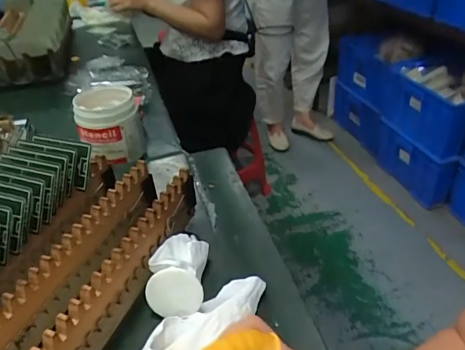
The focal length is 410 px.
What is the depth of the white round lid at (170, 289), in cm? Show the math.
Opposite edges: (144, 292), (203, 292)
Real size ≈ 5.5 cm
Apparent size = 203 − 144 = 59 px
Distance = focal length × real size ÷ apparent size = 410 × 5.5 ÷ 59 = 38.2 cm
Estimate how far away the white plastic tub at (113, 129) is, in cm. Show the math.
Opposite edges: (112, 85), (112, 164)
Real size ≈ 12.3 cm
Apparent size = 164 − 85 = 79 px
Distance = focal length × real size ÷ apparent size = 410 × 12.3 ÷ 79 = 63.8 cm
